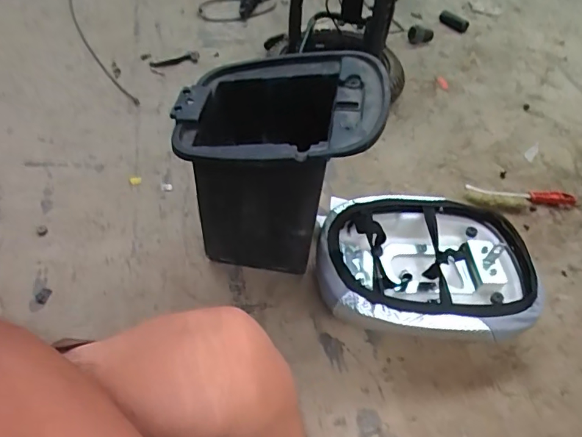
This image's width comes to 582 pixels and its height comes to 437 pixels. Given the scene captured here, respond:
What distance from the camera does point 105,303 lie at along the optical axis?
0.853 metres

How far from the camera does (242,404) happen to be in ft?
1.089

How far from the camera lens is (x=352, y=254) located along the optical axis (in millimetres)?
821

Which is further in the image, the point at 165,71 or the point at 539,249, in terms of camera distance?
the point at 165,71

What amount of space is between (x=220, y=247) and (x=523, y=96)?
907 mm

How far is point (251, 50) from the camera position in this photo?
49.42 inches

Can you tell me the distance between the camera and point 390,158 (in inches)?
41.94

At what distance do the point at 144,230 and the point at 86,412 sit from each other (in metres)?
0.670

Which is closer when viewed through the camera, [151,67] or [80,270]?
[80,270]

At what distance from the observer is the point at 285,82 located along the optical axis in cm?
73.5

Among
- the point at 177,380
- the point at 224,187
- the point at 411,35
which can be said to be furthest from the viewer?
the point at 411,35

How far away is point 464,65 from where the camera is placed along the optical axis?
4.320ft

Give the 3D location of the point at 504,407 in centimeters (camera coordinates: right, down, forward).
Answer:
(33.0, 29.2, 74.8)

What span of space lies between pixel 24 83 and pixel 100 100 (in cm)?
16.5

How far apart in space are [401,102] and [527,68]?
448 mm

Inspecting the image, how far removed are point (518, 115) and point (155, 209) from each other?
2.972 ft

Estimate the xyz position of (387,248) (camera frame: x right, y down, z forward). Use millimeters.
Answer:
(170, 52, 858)

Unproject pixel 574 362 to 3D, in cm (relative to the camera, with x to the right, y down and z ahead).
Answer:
(46.8, 23.8, 79.8)

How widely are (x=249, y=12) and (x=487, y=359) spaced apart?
1.046 metres

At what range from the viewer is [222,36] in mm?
1167

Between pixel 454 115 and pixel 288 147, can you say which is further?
pixel 454 115

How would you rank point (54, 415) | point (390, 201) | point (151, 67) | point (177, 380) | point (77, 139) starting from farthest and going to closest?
1. point (151, 67)
2. point (77, 139)
3. point (390, 201)
4. point (177, 380)
5. point (54, 415)

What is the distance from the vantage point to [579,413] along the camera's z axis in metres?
0.750
